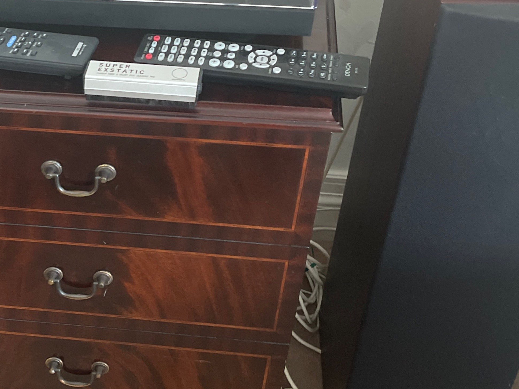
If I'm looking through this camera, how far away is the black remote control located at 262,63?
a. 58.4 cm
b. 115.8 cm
b
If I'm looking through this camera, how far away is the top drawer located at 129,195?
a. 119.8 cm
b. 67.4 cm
a
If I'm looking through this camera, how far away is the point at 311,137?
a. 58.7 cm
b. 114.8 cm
b
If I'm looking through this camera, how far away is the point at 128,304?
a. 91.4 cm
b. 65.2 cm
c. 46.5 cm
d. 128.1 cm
d
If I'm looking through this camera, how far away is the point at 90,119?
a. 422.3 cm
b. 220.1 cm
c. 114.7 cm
c
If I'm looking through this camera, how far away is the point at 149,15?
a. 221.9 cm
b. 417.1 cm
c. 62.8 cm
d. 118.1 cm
d
